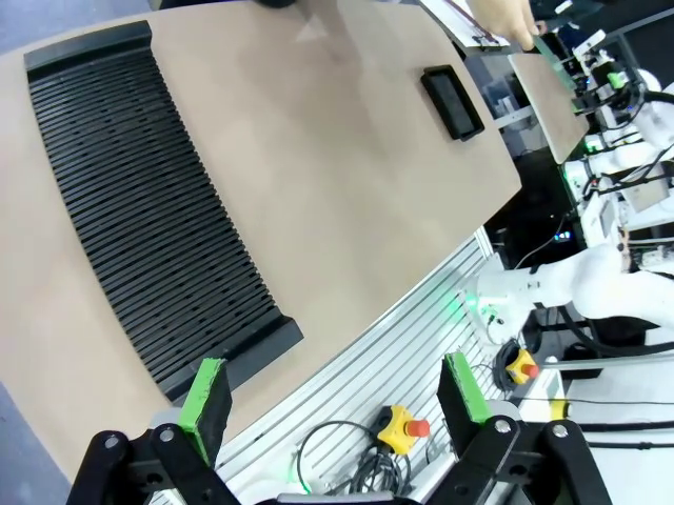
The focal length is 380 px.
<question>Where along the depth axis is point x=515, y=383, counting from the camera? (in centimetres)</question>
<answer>I'd say 109.0cm.</answer>
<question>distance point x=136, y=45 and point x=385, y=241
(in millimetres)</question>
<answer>It's about 496mm.</answer>
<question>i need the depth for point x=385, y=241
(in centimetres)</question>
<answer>Somewhere near 64.4cm.</answer>
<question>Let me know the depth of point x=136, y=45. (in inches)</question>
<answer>About 16.0in from the camera.</answer>
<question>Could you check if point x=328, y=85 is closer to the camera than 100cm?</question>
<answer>yes</answer>
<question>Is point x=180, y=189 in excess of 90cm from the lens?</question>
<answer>no</answer>
